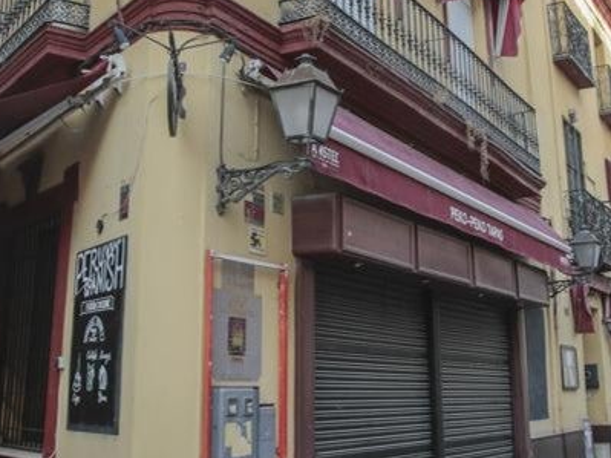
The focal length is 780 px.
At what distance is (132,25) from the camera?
602cm

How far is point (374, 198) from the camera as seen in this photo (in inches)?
270

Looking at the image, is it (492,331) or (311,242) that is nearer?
(311,242)

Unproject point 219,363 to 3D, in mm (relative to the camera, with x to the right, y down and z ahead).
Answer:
(-594, 909, 5557)

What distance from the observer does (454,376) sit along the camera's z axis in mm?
8663

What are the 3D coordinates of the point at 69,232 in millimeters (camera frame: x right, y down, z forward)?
(-1911, -4, 6384)

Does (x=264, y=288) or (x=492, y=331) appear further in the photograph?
(x=492, y=331)

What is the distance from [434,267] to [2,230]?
14.0ft

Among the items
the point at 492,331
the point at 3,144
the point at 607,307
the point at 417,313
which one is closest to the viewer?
the point at 3,144

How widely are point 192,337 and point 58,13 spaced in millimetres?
3108

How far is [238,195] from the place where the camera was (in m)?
5.70

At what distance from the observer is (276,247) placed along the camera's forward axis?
615cm

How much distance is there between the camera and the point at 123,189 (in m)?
5.71

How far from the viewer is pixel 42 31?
6.32 meters

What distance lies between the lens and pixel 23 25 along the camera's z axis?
272 inches

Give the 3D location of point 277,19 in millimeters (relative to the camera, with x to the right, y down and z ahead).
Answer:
(-241, -1859, 6667)

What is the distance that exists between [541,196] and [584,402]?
3317mm

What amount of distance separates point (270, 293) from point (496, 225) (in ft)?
9.74

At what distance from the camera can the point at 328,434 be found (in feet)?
21.4

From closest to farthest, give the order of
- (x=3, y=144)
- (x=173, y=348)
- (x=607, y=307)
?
(x=173, y=348) < (x=3, y=144) < (x=607, y=307)

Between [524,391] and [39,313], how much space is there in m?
6.03

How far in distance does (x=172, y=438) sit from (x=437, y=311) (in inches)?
151
